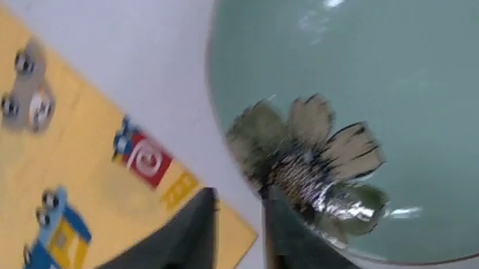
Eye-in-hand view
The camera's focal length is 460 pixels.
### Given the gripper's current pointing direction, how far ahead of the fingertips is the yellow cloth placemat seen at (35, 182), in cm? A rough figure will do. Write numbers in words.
fifteen centimetres

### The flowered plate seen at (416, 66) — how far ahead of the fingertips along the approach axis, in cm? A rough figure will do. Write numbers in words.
ten centimetres

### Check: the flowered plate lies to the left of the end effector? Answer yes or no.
no

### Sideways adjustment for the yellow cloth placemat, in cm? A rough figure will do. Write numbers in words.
left: nineteen centimetres

